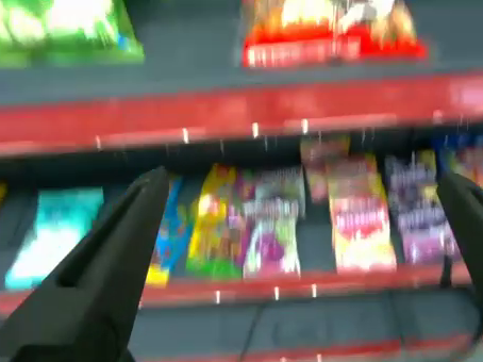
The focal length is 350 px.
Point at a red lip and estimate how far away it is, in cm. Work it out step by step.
Location: (259, 111)
Edges: (265, 88), (269, 134)
Size in the image = sqrt((269 - 265)^2 + (134 - 88)^2) = 46 px
Physical size: about 4.2 cm
Depth = focal length * physical size / size in the image = 350 * 4.2 / 46 = 32.0 cm
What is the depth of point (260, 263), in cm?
65.7
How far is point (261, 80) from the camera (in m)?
0.323
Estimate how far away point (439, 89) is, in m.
0.326
